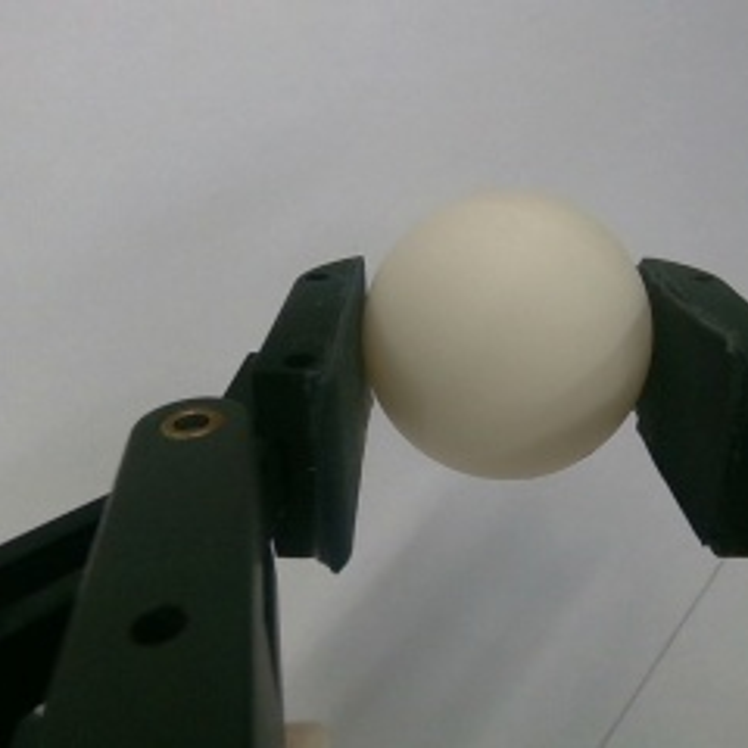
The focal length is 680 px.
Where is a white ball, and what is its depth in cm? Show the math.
Pixel: (506, 335)
Edges: (366, 335), (649, 335)
Span in the image = 649 - 366 = 283 px
Real span: about 4.3 cm
Distance = focal length * real span / span in the image = 680 * 4.3 / 283 = 10.3 cm
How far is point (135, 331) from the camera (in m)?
0.184
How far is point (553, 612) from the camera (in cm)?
16.3
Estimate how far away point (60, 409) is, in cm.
17.1
